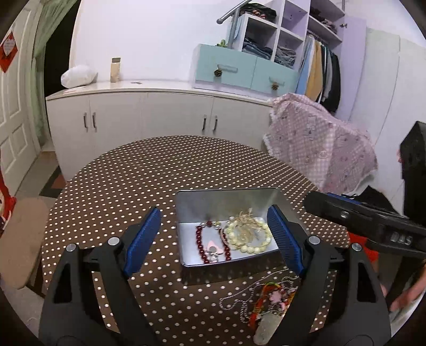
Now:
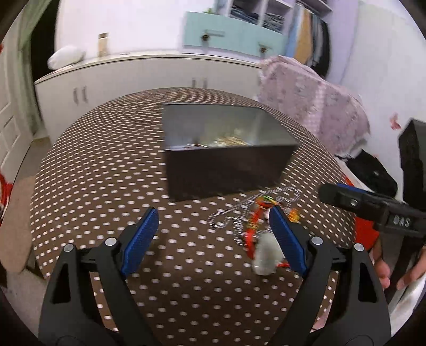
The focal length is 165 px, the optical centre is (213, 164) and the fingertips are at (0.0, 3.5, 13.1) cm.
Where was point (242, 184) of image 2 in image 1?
[251, 267]
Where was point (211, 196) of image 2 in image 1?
[221, 280]
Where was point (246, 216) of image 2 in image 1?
[252, 298]
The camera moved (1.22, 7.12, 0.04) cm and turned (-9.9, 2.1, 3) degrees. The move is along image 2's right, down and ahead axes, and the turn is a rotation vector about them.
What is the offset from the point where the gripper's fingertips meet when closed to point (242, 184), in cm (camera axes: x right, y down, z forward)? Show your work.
In image 1: (251, 267)
Lens distortion: too large to triangulate
Estimated depth: about 17.7 cm
Right of the camera = (x - centre x) * depth / focal length = (242 - 213) * 17.7 / 165 = 3.1 cm
Down from the camera = (y - centre y) * depth / focal length = (184 - 164) * 17.7 / 165 = 2.1 cm
Offset = (right, down, depth) - fingertips = (3.1, 2.1, 17.7) - (0.0, 3.5, 13.1) = (3.1, -1.4, 4.6) cm
If I closed now, would that point be between the fingertips? no
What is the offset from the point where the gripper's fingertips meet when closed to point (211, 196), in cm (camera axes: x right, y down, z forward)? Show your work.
In image 1: (221, 280)
Lens distortion: too large to triangulate
Estimated depth: about 17.5 cm
Right of the camera = (x - centre x) * depth / focal length = (211 - 213) * 17.5 / 165 = -0.2 cm
Down from the camera = (y - centre y) * depth / focal length = (196 - 164) * 17.5 / 165 = 3.4 cm
Offset = (right, down, depth) - fingertips = (-0.2, 3.4, 17.5) - (0.0, 3.5, 13.1) = (-0.2, -0.1, 4.4) cm
If I closed now, would that point be between the fingertips? no
